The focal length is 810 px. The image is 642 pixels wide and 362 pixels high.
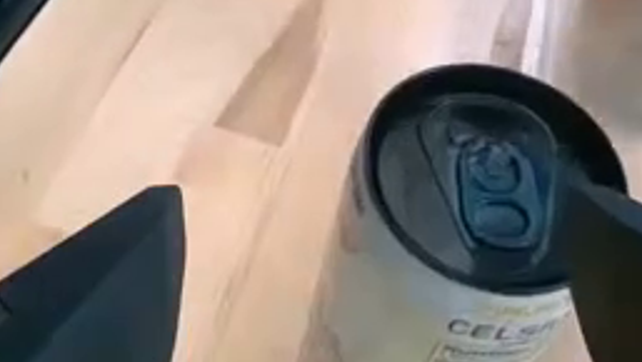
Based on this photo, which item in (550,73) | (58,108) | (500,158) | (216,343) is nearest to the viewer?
(500,158)

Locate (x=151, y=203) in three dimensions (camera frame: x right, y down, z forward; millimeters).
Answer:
(-20, 2, 98)

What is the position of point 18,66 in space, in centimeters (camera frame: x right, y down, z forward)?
(-13.6, -5.2, 35.9)

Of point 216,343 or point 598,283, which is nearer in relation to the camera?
point 598,283

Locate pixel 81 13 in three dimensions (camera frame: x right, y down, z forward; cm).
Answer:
(-11.5, -8.0, 38.1)

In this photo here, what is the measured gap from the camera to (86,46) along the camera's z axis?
1.215ft

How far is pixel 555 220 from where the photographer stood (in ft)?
0.53

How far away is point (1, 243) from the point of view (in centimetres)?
31.1

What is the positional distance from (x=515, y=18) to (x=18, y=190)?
254 mm

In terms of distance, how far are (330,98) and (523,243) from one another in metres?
0.22

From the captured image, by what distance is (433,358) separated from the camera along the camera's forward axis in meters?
0.17

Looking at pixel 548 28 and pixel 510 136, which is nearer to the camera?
pixel 510 136

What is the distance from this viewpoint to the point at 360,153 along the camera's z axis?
0.530 ft

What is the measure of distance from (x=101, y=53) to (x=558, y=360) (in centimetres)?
23.3

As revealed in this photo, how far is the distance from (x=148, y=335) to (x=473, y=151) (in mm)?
93

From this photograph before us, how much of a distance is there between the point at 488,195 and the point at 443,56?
242mm

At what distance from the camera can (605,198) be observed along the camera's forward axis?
10.1cm

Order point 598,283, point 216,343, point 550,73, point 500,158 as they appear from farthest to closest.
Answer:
point 550,73
point 216,343
point 500,158
point 598,283

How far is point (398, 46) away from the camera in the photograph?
39.4 cm

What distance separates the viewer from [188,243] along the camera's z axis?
0.32 metres

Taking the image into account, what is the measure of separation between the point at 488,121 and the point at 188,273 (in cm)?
17.4

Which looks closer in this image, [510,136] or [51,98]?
[510,136]

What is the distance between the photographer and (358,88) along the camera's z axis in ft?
1.23
